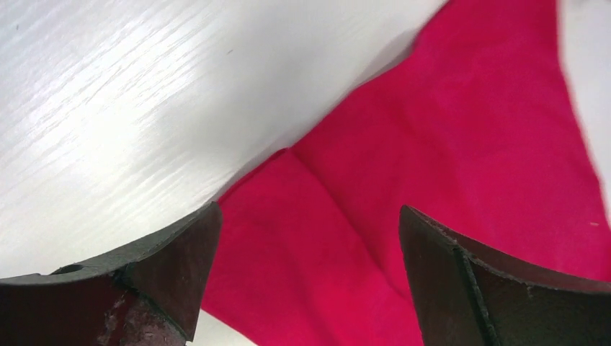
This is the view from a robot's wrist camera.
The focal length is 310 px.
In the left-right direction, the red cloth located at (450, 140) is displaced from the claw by 10 centimeters to the right.
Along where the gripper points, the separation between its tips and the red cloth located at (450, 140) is 8 centimeters.
